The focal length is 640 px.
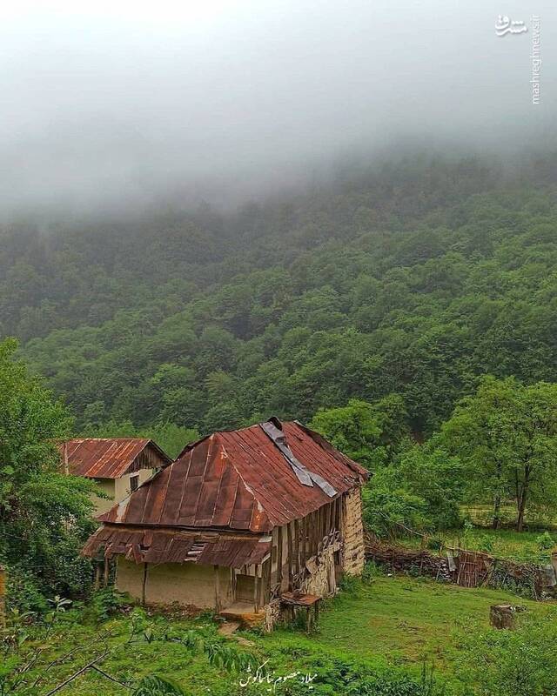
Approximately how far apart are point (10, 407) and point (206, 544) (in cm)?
560

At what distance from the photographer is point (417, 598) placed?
18.5m

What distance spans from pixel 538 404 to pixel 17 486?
86.2 ft

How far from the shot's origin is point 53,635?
11492mm

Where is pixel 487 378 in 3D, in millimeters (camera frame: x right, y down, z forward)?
(13903, 2052, 42812)

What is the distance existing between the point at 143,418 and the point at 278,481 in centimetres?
5210

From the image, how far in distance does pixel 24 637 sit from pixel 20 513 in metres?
9.52

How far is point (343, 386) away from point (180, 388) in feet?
62.2

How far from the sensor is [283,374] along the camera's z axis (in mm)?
62938

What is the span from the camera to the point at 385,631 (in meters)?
14.6

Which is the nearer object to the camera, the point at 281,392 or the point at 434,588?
the point at 434,588

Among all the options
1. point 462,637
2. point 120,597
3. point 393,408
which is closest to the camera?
point 462,637

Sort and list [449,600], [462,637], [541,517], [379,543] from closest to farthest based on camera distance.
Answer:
[462,637] → [449,600] → [379,543] → [541,517]

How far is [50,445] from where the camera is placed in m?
15.8

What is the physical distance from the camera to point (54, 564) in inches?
579

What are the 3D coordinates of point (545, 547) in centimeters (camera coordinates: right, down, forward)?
(1054, 789, 2547)

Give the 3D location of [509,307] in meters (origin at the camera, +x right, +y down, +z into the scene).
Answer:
(19.96, -3.50, 55.69)

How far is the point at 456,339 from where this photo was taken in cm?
5541

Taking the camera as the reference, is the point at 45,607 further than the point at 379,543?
No

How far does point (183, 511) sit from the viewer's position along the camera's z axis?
1454cm

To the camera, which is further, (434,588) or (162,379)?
(162,379)

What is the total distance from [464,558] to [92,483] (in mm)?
12591

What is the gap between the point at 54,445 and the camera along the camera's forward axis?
16.1m
